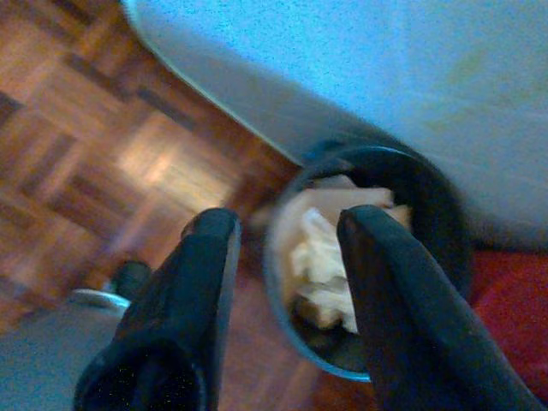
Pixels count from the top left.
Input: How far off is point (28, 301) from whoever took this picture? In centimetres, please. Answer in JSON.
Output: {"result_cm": 58.7}
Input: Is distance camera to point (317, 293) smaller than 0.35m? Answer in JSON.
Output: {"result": false}
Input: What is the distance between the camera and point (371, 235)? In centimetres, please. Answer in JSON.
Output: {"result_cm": 8.1}
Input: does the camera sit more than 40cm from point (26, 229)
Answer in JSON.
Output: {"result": true}
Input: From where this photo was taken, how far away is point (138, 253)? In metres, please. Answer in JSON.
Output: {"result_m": 0.628}
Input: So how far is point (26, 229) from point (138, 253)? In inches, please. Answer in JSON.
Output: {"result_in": 7.4}
